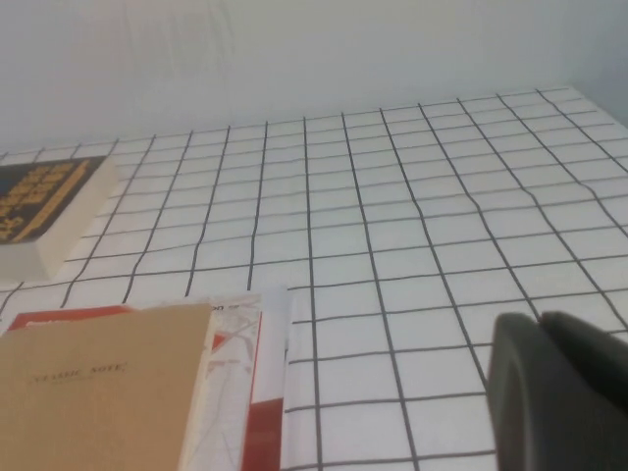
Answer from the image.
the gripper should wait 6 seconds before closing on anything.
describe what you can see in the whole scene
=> a white surface with a black grid fills most of the view, with a plain pale wall behind it. a tan notebook sits at the lower left on top of something red and white, and a thick book-like item with a dark top and pale sides is further back on the left. a dark, blurry shape, probably part of the gripper, pokes in at the lower right.
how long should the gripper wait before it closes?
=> it should wait 6 seconds.
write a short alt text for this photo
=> a few books or notebooks lie on a white surface marked with a black grid.
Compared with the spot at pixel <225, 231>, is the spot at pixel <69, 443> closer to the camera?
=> Yes.
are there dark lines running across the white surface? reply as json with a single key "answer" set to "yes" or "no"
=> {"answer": "yes"}
